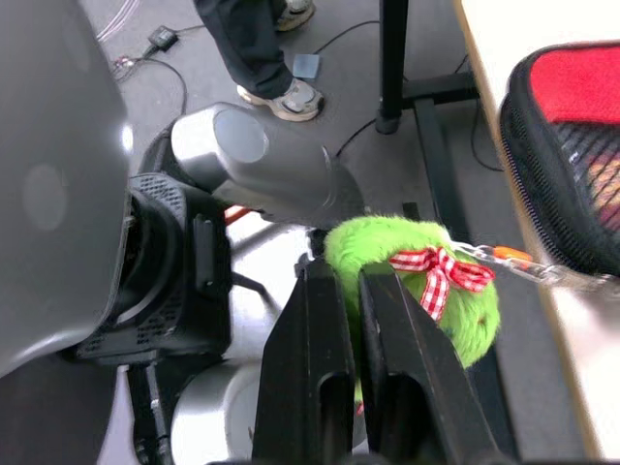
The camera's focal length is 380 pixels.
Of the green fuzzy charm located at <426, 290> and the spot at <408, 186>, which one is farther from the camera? spot at <408, 186>
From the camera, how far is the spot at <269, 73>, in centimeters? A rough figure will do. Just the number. 91
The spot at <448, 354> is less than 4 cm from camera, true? no
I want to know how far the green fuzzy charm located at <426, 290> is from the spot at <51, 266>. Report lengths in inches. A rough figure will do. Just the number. 4
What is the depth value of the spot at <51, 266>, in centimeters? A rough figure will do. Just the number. 10
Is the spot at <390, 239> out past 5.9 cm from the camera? yes
